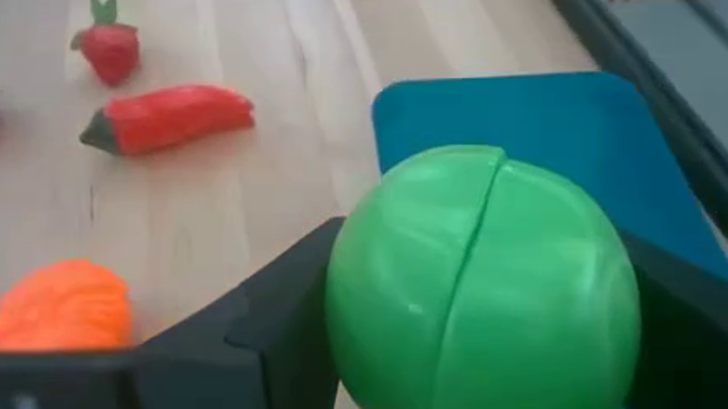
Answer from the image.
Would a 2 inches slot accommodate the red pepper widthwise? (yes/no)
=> yes
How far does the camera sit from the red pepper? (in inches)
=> 11.3 inches
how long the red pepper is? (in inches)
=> 3.5 inches
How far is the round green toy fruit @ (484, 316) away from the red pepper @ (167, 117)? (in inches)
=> 10.3 inches
